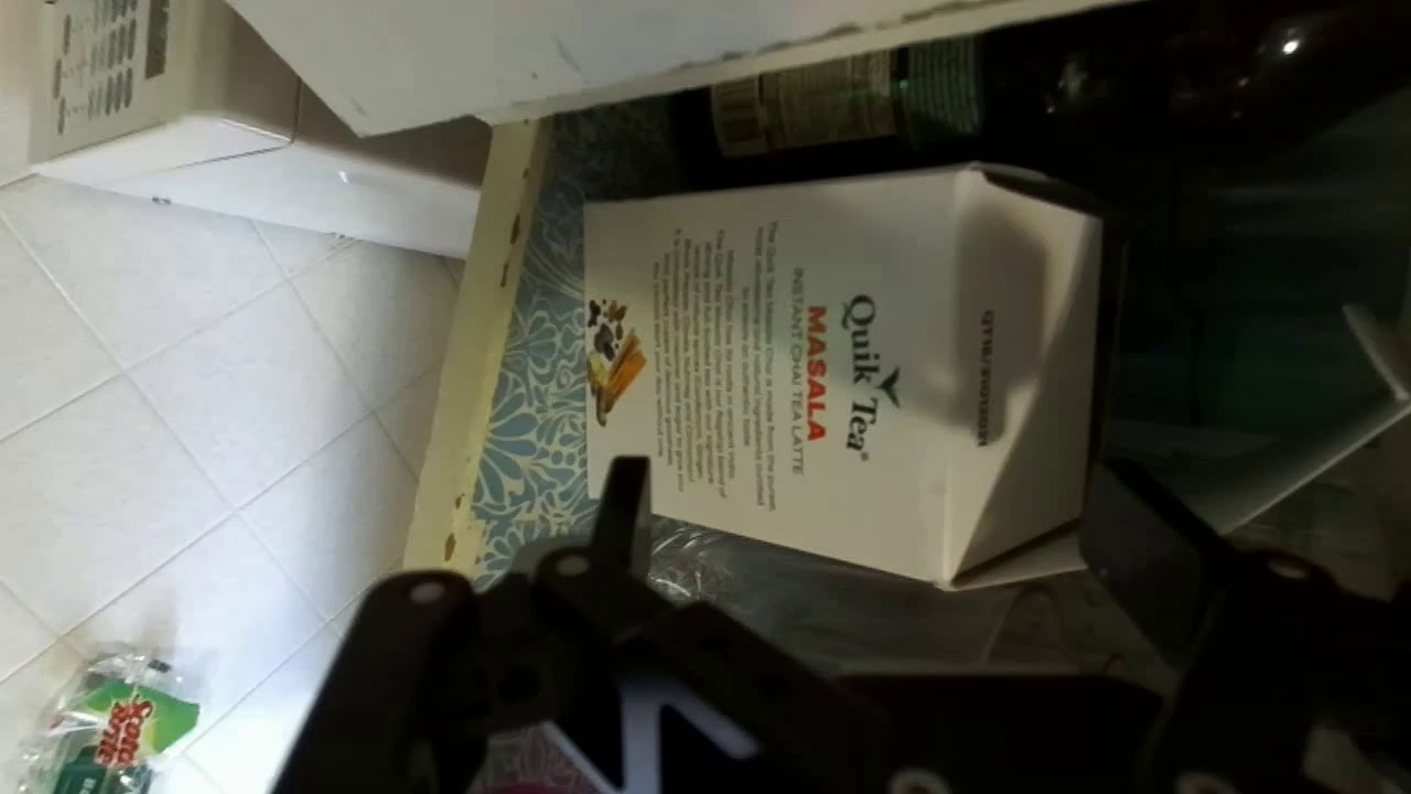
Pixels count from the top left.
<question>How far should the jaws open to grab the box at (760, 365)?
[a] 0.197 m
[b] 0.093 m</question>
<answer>b</answer>
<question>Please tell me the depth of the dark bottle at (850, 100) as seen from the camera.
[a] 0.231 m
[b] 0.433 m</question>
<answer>a</answer>
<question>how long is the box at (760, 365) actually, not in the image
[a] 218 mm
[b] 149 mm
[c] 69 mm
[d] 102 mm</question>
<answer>b</answer>
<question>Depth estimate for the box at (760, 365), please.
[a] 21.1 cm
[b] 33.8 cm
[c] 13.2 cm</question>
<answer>a</answer>
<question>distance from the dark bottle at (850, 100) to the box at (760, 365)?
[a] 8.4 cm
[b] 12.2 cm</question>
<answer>a</answer>
